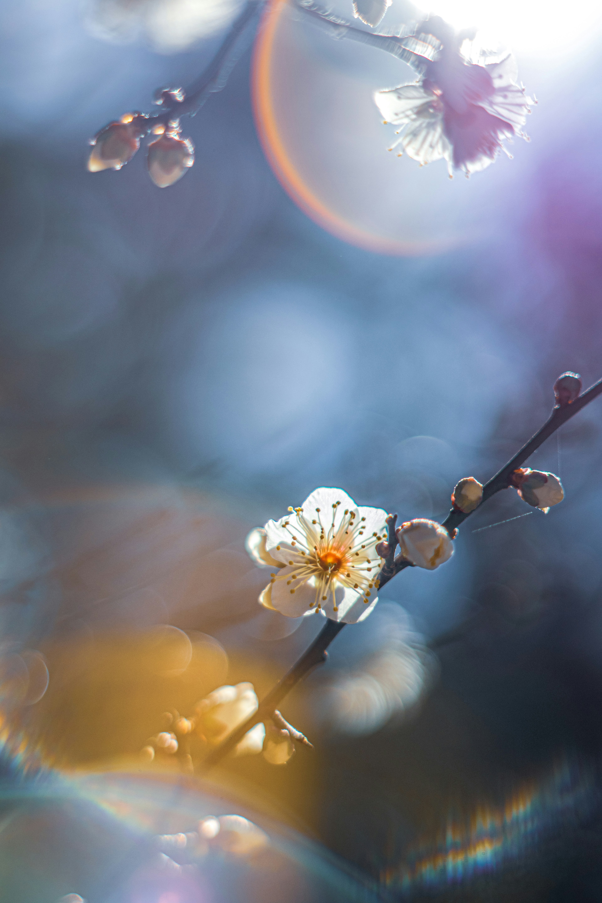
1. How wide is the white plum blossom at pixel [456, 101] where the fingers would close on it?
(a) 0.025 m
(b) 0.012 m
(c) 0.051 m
(a) 0.025 m
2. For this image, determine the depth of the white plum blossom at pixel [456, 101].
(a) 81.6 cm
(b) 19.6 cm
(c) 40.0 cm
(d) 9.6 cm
(d) 9.6 cm
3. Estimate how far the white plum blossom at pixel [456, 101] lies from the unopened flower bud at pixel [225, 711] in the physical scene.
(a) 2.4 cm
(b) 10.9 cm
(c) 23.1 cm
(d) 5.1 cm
(b) 10.9 cm
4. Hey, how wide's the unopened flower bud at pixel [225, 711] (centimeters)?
1.1 cm
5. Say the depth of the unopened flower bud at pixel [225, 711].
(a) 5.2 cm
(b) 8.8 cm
(b) 8.8 cm
